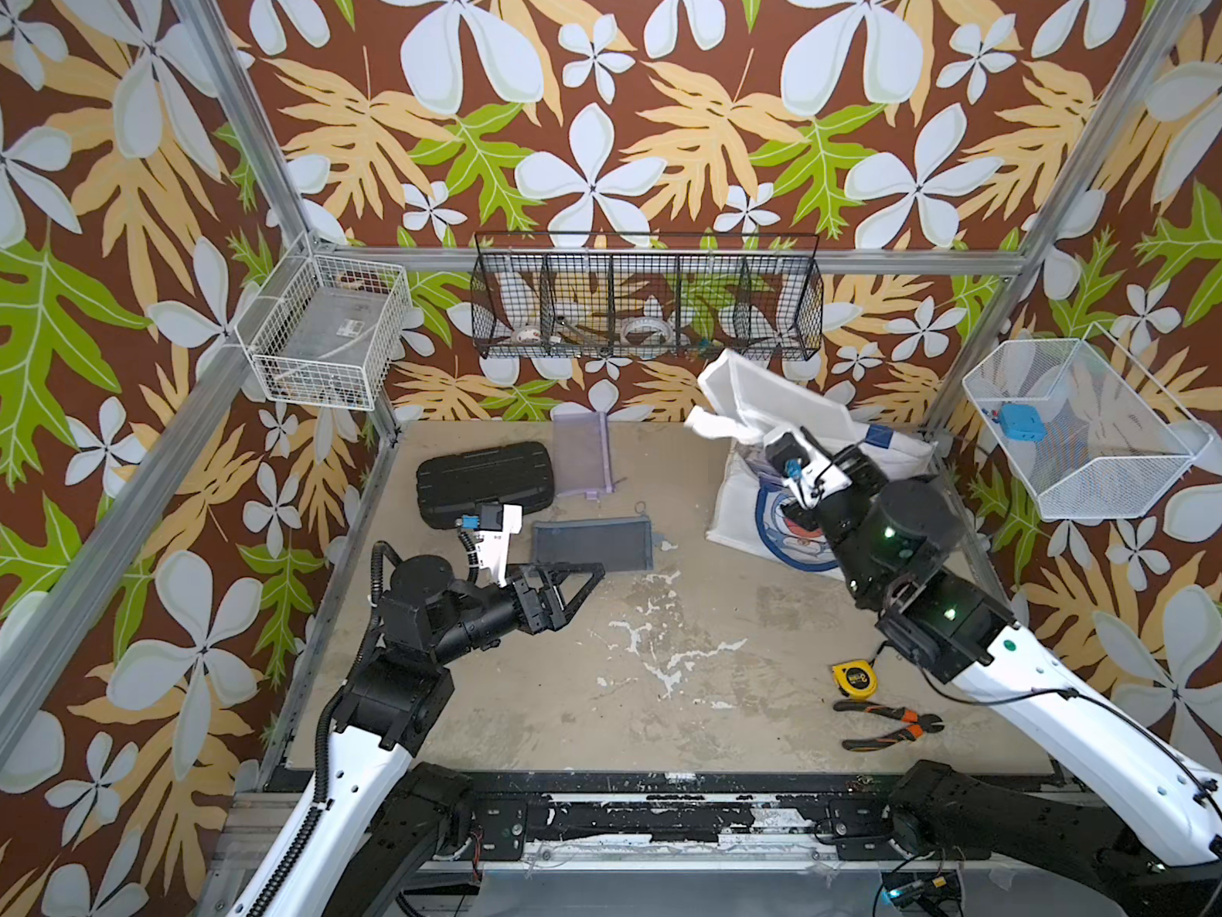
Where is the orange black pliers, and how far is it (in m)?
(913, 724), 0.840 m
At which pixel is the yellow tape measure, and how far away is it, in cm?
(854, 679), 86.5 cm
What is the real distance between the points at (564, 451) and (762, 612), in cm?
51.3
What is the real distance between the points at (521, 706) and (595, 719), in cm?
11.6
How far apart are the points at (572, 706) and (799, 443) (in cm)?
55.6
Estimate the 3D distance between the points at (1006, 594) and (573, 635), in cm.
79.2
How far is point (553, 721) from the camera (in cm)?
85.1
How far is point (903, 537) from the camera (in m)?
0.458
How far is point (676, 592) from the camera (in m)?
0.983
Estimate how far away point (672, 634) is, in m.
0.938
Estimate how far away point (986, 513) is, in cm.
110.0
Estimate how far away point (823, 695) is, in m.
0.881
